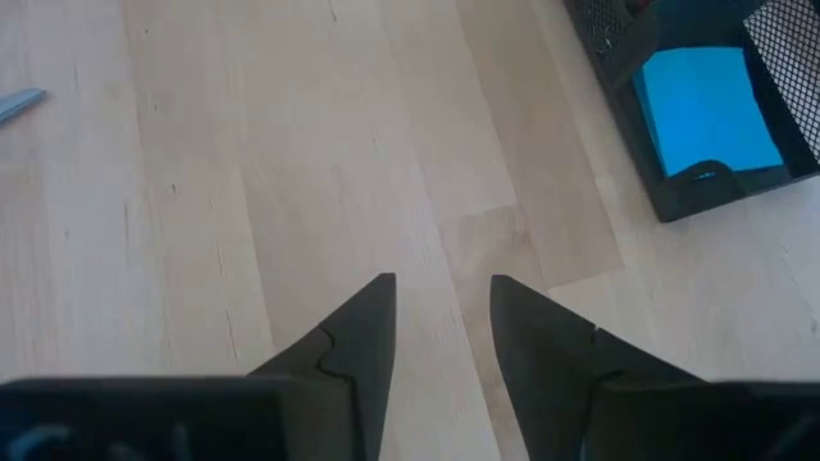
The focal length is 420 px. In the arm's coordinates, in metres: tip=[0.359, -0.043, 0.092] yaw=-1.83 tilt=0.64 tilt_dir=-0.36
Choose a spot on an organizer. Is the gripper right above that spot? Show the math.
Organizer: pixel (628, 30)
Spot straight below the gripper: (414, 323)
Gap right in the image ≈ 0.109 m
Gap up in the image ≈ 0.148 m
Image right, in the arm's axes = (cos(yaw), sin(yaw)) = (cos(-1.83), sin(-1.83)) = (-0.256, -0.967)
Image up, in the arm's axes = (-sin(yaw), cos(yaw)) = (0.967, -0.256)
Move = gap right × image right + gap up × image up = 0.109 × (-0.256, -0.967) + 0.148 × (0.967, -0.256) = (0.115, -0.143) m
Target = tip + move = (0.359, -0.043) + (0.115, -0.143) = (0.474, -0.186) m
Length of the move = √(0.115² + (-0.143)²) = 0.184 m
Lined up (within 0.02 m)? 0.184 ≥ 0.02, so no
